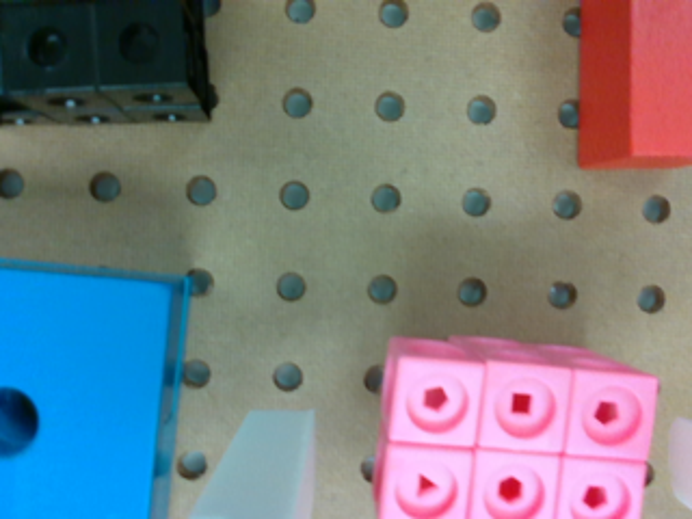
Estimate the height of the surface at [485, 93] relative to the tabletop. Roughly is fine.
Its height is 0 mm.
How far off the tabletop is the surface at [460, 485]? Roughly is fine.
Its height is 40 mm.
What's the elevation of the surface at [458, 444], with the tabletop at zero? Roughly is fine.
Its height is 40 mm.
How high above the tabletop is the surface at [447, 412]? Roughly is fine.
It's 38 mm up.
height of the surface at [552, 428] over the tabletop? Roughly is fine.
It's 40 mm up.
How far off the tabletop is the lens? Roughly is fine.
It's 184 mm up.
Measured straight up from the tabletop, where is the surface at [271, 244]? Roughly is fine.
Its height is 0 mm.
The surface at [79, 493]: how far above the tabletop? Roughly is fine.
It's 30 mm up.
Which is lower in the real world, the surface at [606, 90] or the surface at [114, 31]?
The surface at [606, 90] is lower.
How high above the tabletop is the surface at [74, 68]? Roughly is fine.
It's 39 mm up.
